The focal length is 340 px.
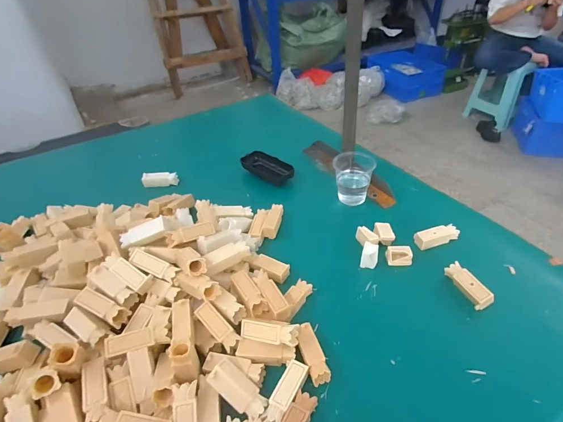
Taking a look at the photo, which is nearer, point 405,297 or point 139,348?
point 139,348

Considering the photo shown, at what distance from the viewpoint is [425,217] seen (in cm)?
53.6

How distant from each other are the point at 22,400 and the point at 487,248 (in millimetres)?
562

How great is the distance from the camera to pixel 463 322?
387 millimetres

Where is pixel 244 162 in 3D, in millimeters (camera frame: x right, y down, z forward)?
(-71, -95, 678)

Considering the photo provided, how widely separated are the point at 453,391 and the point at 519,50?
2.352 meters

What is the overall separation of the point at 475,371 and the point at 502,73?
2361 millimetres

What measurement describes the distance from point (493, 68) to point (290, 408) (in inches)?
98.03

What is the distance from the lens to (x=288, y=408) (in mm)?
318

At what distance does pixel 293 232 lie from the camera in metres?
0.560

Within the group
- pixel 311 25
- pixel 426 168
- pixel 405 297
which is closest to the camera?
pixel 405 297

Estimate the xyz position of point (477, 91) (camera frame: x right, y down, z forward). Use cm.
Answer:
(136.1, -82.4, 225.9)

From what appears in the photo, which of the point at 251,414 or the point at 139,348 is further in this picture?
the point at 139,348

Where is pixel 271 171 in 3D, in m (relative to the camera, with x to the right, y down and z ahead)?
(-0.016, -0.075, 0.657)

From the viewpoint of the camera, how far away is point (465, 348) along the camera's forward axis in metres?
0.362

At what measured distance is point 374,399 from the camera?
0.334 m

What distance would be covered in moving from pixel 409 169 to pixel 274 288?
1.616 meters

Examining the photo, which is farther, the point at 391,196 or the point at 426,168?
the point at 426,168

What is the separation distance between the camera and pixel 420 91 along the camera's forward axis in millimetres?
2413

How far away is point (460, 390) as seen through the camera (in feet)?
1.084

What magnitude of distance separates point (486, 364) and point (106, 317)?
1.331ft

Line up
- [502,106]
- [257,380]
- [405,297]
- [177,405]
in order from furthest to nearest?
[502,106] > [405,297] > [257,380] > [177,405]

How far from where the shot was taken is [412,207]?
558mm
